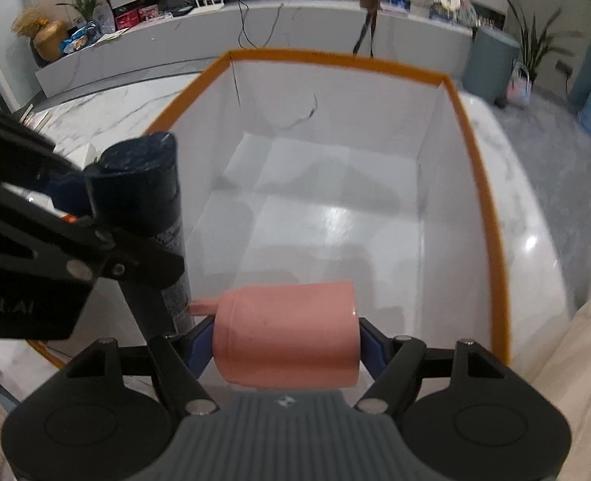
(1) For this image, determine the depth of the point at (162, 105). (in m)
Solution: About 0.404 m
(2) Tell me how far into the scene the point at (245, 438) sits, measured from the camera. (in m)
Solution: About 0.043 m
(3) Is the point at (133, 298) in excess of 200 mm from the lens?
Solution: No
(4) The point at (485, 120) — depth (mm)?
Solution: About 371 mm
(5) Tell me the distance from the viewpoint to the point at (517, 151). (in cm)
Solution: About 95.6 cm
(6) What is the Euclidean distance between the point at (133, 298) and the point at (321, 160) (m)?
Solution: About 0.237 m
